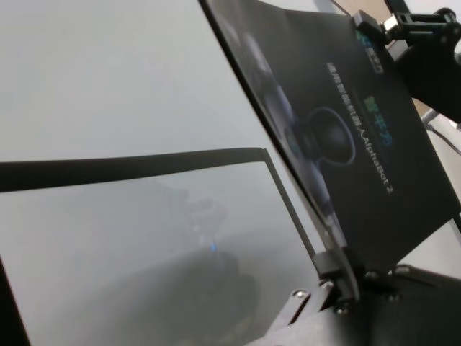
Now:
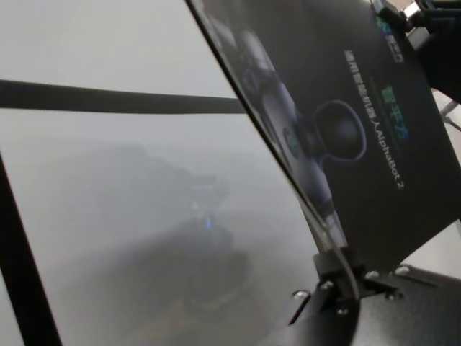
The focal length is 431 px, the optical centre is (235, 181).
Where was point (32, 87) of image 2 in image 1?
[27, 166]
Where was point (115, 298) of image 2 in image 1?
out of view
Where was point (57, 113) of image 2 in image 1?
[54, 190]
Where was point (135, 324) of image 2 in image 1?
out of view
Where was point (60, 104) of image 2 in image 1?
[57, 179]
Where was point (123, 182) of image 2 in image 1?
[125, 254]
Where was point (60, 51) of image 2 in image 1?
[54, 124]
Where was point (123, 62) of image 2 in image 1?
[120, 127]
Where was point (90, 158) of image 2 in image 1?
[89, 233]
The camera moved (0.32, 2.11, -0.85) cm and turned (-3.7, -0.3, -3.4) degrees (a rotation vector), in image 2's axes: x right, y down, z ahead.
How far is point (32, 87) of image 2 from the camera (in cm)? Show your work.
Match in image 1: (27, 166)
Lens distortion: small
Without the rotation = (27, 166) rotated by (3.7, 0.3, 3.4) degrees = (31, 126)
Shift in y = 126 − 87 = 39 px
Pixels from centre = 126 − 181 = -55 px
Depth = (focal length × move down − pixels from centre × move ahead) / shift = (431 × 2.11 − (-55) × (-0.85)) / 39 = (909.41 − 46.75) / 39 = 862.66 / 39 = 22.1 cm
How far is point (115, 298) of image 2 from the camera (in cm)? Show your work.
Match in image 1: out of view, so can't triangulate
Depth ≈ 22.5 cm
